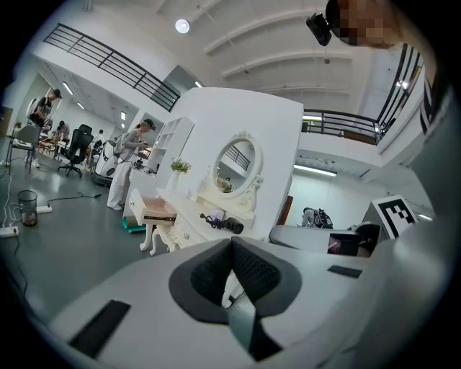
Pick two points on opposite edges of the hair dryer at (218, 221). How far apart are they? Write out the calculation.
Physical span ≈ 25.3 cm
Opposite edges: (200, 216), (243, 228)
Span in the image = √((243 - 200)² + (228 - 216)²) = 45 px
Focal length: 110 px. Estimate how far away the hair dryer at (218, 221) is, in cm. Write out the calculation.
Distance from the camera = focal length × physical span / span in the image = 110 × 25.3 / 45 = 61.8 cm
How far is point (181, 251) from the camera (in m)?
0.081
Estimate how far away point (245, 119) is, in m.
1.143
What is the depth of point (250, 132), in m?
1.055
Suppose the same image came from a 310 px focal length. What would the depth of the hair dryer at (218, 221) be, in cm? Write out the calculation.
Distance from the camera = focal length × physical span / span in the image = 310 × 25.3 / 45 = 174.3 cm
